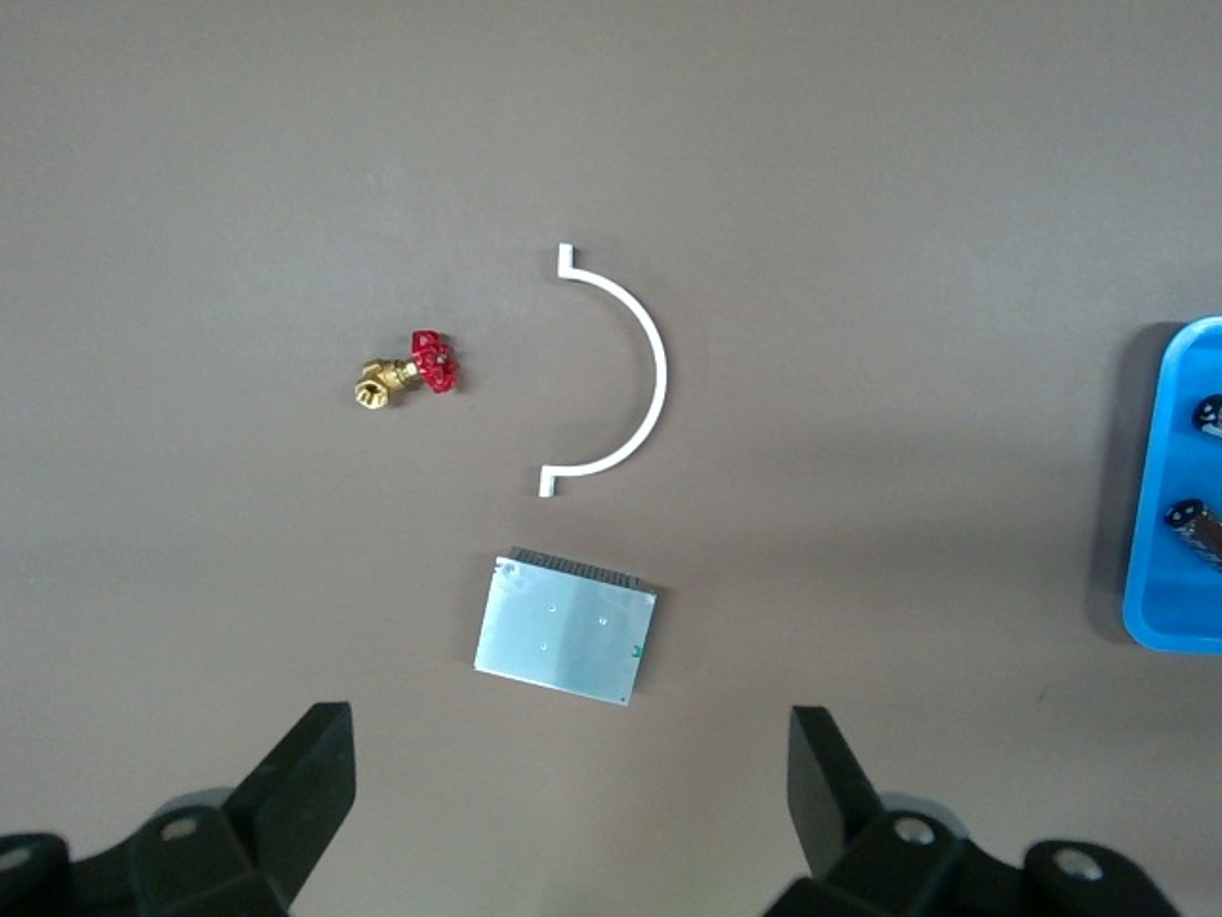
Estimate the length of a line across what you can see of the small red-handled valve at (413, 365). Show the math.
True size ≈ 7.5 cm
Edge pixels: (361, 378), (453, 356)
Size in pixels = sqrt((453 - 361)^2 + (378 - 356)^2) = 95 px
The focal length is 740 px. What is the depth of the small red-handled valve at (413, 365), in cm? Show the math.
Depth = focal length * true size / size in pixels = 740 * 7.5 / 95 = 58.4 cm
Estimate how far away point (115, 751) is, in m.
0.667
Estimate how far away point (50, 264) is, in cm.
60.1
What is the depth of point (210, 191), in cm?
58.7
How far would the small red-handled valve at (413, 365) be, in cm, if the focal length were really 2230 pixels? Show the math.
Depth = focal length * true size / size in pixels = 2230 * 7.5 / 95 = 176.1 cm
